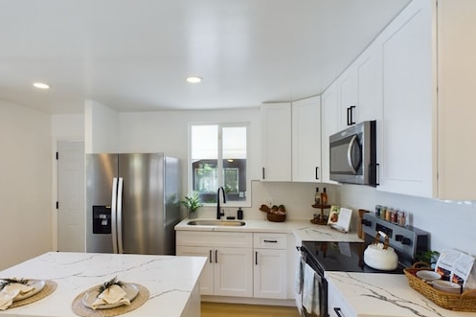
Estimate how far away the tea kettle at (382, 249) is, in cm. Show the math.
Endpoints: (380, 231), (380, 271)
True size ≈ 25.6 cm
Size in pixels = 271 − 231 = 40 px
Focal length ≈ 260 px
Distance = focal length × true size ÷ size in pixels = 260 × 25.6 ÷ 40 = 166.4 cm
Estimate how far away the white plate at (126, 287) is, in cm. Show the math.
Endpoints: (81, 300), (139, 293)
True size ≈ 29.0 cm
Size in pixels = √((139 − 81)² + (300 − 293)²) = 58 px
Distance = focal length × true size ÷ size in pixels = 260 × 29.0 ÷ 58 = 130.0 cm
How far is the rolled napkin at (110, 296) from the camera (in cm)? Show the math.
Endpoints: (91, 305), (130, 300)
True size ≈ 18.8 cm
Size in pixels = √((130 − 91)² + (305 − 300)²) = 39 px
Distance = focal length × true size ÷ size in pixels = 260 × 18.8 ÷ 39 = 125.3 cm
